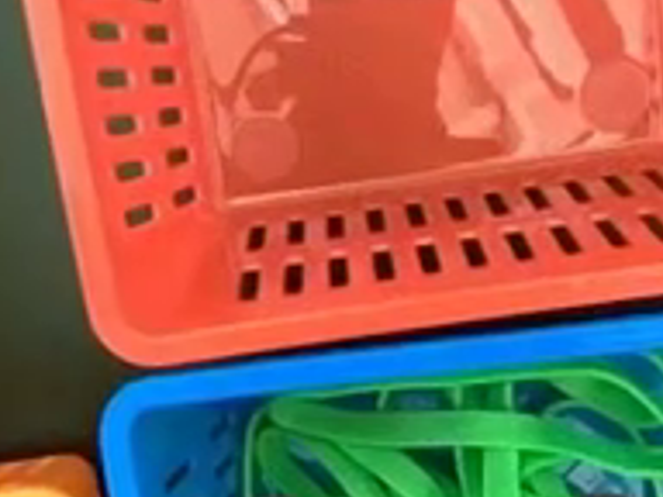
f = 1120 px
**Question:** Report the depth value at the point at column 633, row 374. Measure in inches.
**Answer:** about 8.4 inches

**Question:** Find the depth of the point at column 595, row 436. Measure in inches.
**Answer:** about 8.0 inches

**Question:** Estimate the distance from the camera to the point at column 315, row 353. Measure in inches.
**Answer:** about 6.3 inches

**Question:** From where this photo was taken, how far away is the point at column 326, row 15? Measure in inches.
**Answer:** about 8.2 inches

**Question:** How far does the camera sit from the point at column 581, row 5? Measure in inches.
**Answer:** about 8.1 inches

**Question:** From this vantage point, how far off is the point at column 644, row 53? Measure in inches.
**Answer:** about 8.1 inches

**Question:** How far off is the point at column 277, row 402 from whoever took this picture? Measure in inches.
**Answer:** about 8.1 inches

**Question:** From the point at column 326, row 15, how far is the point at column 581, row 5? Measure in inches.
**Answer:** about 1.8 inches

